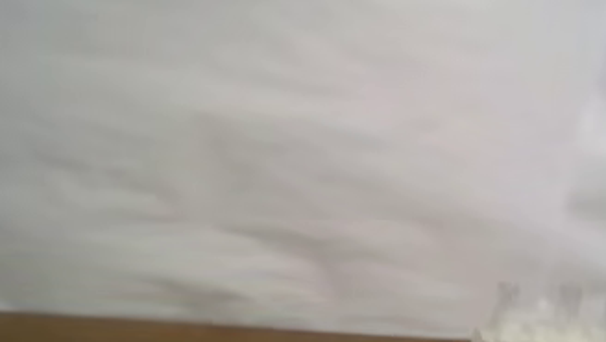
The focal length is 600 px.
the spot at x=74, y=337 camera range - 0.600 meters.
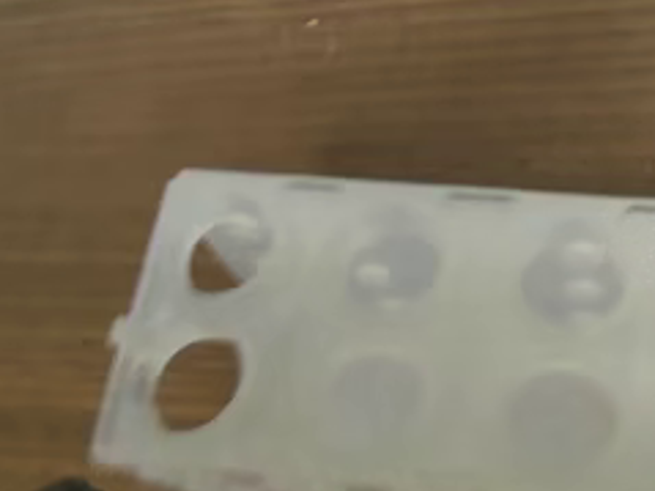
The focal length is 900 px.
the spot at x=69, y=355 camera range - 0.275 meters.
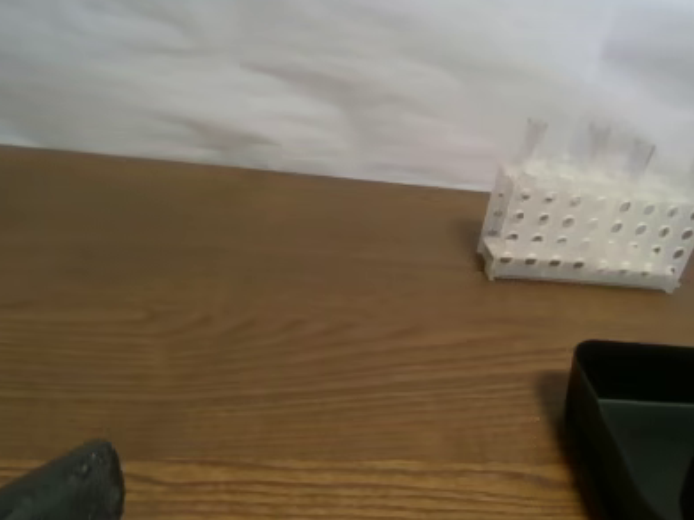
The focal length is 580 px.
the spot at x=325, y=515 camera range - 0.279 meters.
